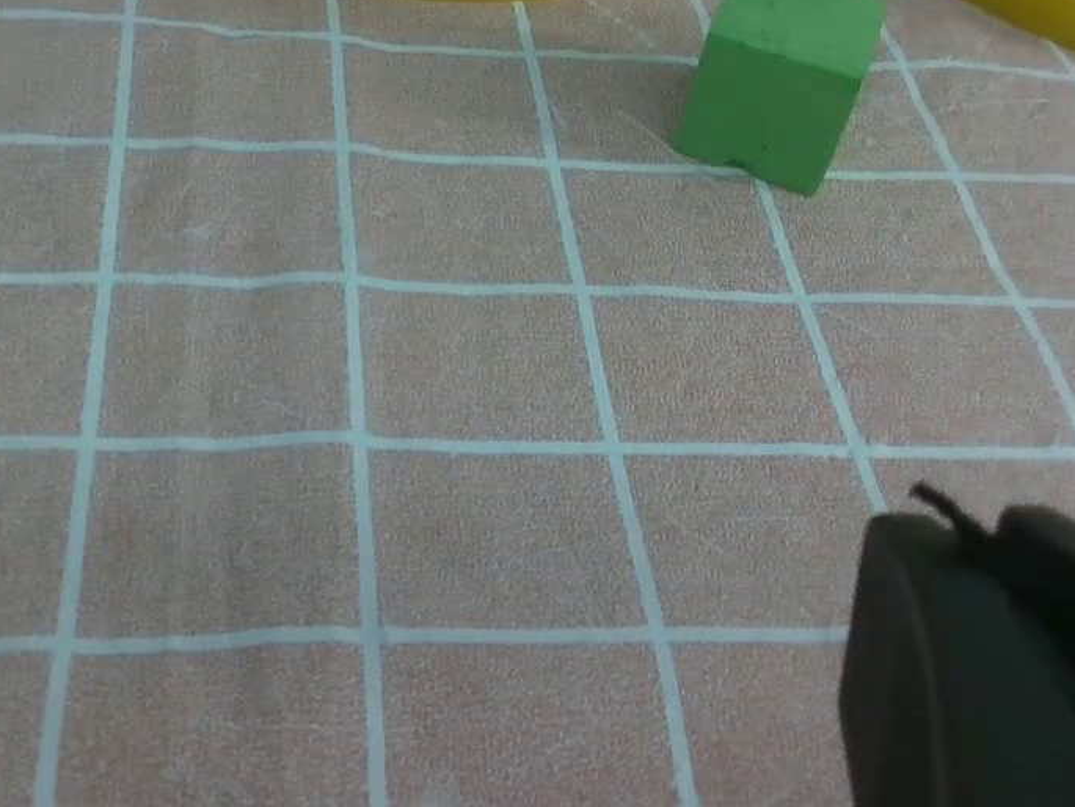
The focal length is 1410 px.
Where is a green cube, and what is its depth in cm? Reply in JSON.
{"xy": [796, 27], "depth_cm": 31.5}
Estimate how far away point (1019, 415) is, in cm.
28.9
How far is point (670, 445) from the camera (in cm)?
27.1
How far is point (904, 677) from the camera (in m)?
0.100
